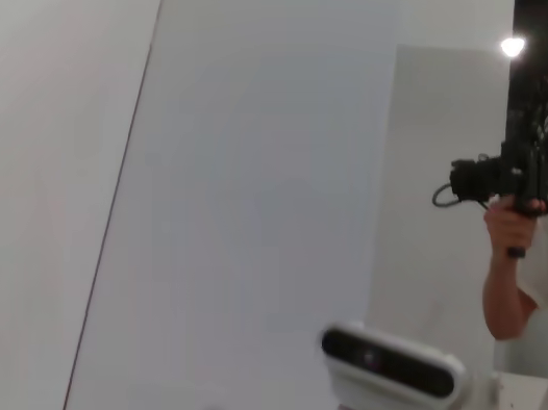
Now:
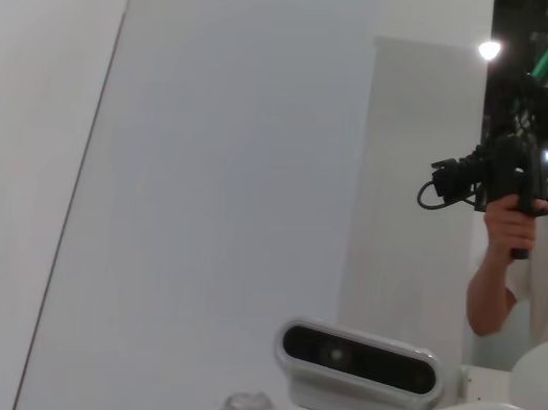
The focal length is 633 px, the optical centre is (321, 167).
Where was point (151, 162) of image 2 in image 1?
[181, 185]
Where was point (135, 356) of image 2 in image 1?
[172, 371]
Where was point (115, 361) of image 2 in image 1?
[153, 376]
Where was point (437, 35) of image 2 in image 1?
[457, 39]
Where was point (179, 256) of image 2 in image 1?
[210, 274]
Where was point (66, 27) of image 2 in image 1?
[98, 61]
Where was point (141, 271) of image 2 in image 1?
[174, 289]
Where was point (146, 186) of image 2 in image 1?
[177, 208]
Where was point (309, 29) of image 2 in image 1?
[328, 50]
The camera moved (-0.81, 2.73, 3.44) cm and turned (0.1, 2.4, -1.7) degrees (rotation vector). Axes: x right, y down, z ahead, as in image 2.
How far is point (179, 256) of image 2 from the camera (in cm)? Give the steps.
Match in image 1: (210, 274)
Lens distortion: small
Corrected for the turn = (210, 274) rotated by (-0.1, -2.4, 1.7) degrees = (179, 272)
Shift in y = 272 - 256 = 16 px
Pixels from centre = 272 - 167 = 105 px
Depth = (focal length * move down - pixels from centre * move ahead) / shift = (633 * 2.73 - 105 * 3.44) / 16 = (1728.09 - 361.2) / 16 = 1366.89 / 16 = 85.4 cm
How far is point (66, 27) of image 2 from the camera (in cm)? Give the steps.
Match in image 1: (98, 61)
Lens distortion: small
Corrected for the turn = (98, 61) rotated by (-0.1, -2.4, 1.7) degrees = (71, 53)
Shift in y = 53 - 27 = 26 px
Pixels from centre = 53 - 167 = -114 px
Depth = (focal length * move down - pixels from centre * move ahead) / shift = (633 * 2.73 - (-114) * 3.44) / 26 = (1728.09 - (-392.16)) / 26 = 2120.25 / 26 = 81.5 cm
